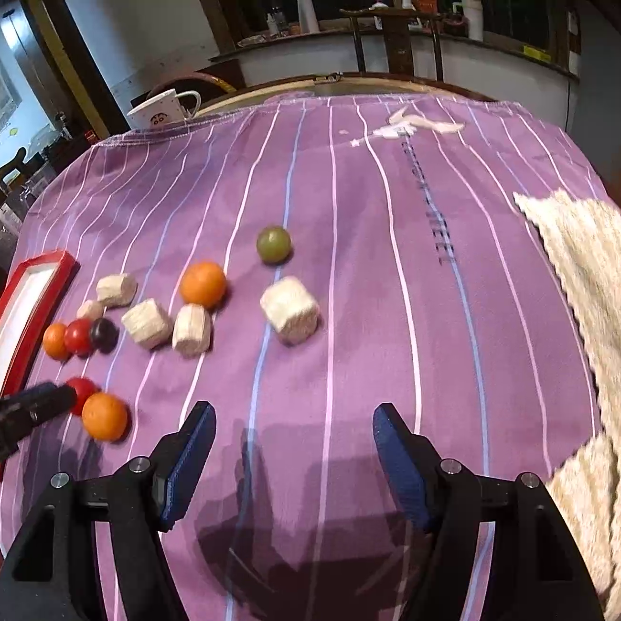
If a divider is placed between the green fruit at <274, 244> and the white mug, on which side of it in the image does the green fruit at <274, 244> end up, right or left?
=> right
If the camera may only move in a straight line, which of the red fruit at <78, 343> or the white mug is the shorter trip to bump?
=> the red fruit
If I push the white mug from its right side, will it move away from the centre or toward the centre of the photo?
=> away from the centre
If a portrait-mode effect kept the foreground crisp and blurred the background, which of the white mug or the red fruit at <78, 343> would end up sharper?
=> the red fruit
Suppose the left side of the image were blacked out. Would the red fruit at <78, 343> be hidden?
=> yes
If the green fruit at <274, 244> is dragged toward the red fruit at <78, 343>, which side of the green fruit at <274, 244> trails, right or left?
=> right
